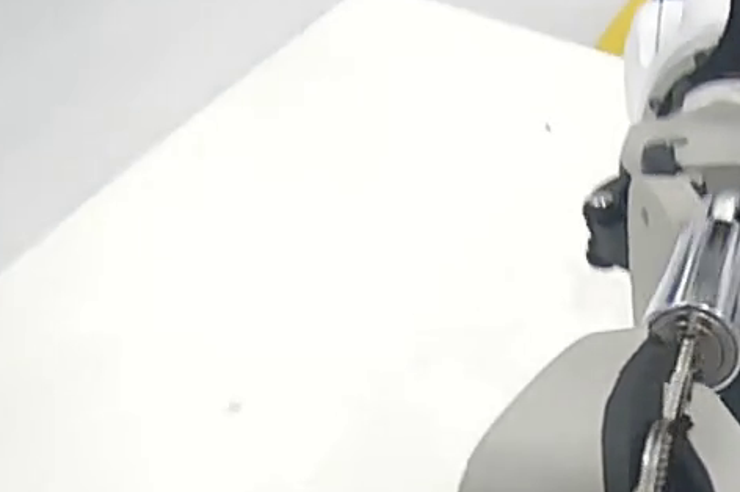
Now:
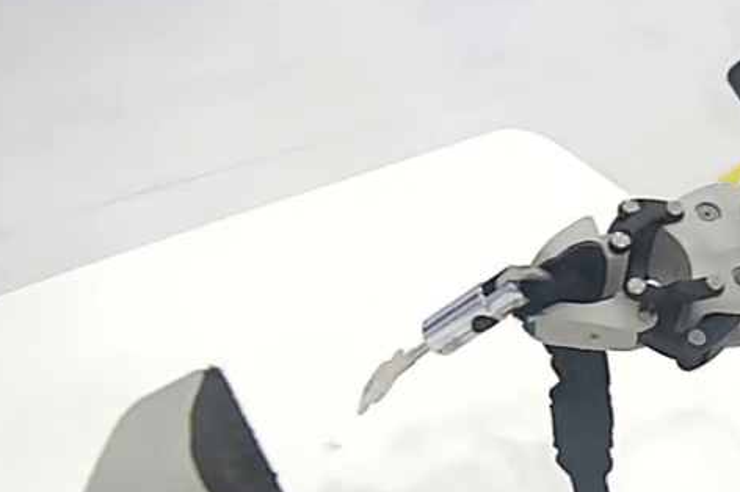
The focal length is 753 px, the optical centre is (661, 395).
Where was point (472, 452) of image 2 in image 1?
[381, 364]
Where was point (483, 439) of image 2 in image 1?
[391, 347]
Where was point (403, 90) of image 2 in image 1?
out of view
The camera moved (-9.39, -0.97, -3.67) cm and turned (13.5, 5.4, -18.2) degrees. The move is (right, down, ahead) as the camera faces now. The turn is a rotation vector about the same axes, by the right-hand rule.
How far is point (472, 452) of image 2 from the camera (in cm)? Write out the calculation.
Match in image 1: (381, 364)
Lens distortion: small
Without the rotation = (381, 364) rotated by (-13.5, -5.4, 18.2) degrees = (293, 440)
Shift in x = 293 - 472 = -179 px
Pixels from centre = 293 - 661 = -368 px
Depth = (focal length * move right - pixels from centre * move ahead) / shift = (753 * (-9.39) - (-368) * (-3.67)) / (-179) = (-7070.67 - 1350.56) / (-179) = -8421.23 / (-179) = 47.0 cm
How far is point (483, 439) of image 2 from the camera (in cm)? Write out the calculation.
Match in image 1: (391, 347)
Lens distortion: small
Without the rotation = (391, 347) rotated by (-13.5, -5.4, 18.2) degrees = (311, 427)
Shift in x = 311 - 483 = -172 px
Pixels from centre = 311 - 661 = -350 px
Depth = (focal length * move right - pixels from centre * move ahead) / shift = (753 * (-9.39) - (-350) * (-3.67)) / (-172) = (-7070.67 - 1284.5) / (-172) = -8355.17 / (-172) = 48.6 cm
